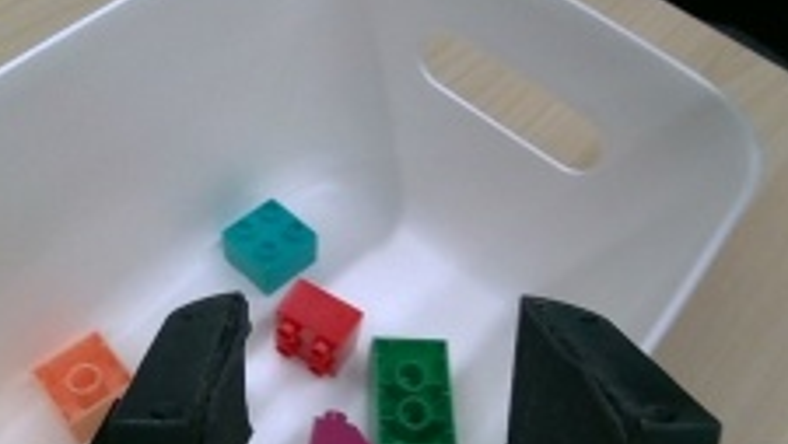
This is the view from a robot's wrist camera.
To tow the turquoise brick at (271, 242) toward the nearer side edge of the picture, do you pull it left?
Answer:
Yes
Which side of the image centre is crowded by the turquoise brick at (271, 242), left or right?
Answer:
Left
